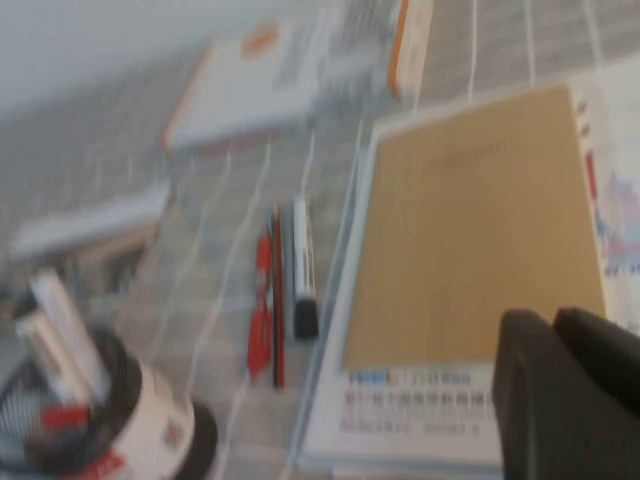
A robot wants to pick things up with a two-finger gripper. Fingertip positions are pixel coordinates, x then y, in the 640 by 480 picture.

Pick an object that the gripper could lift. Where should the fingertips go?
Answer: [[285, 272], [329, 258]]

